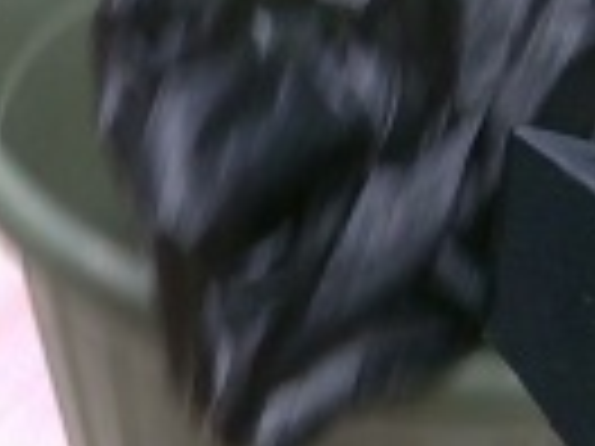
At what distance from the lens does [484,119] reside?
151 millimetres

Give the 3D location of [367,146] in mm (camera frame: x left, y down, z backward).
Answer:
(-10, -12, -149)

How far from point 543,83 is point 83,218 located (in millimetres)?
196

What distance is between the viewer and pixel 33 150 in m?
0.279

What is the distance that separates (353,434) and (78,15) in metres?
0.166

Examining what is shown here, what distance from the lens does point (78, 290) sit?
0.173 m

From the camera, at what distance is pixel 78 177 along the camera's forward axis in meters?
0.311

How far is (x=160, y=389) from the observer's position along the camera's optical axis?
19.6 centimetres

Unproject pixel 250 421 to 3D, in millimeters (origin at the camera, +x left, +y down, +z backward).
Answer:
(7, 28, -144)

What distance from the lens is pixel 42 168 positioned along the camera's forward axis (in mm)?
288

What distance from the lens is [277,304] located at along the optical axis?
142 millimetres

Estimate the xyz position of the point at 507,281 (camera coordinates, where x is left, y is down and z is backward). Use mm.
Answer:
(-22, 6, -112)

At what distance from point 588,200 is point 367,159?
5.9cm

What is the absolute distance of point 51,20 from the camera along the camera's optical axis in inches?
10.95

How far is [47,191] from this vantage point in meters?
0.293

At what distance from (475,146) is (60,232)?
75mm

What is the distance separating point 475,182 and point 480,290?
18 millimetres
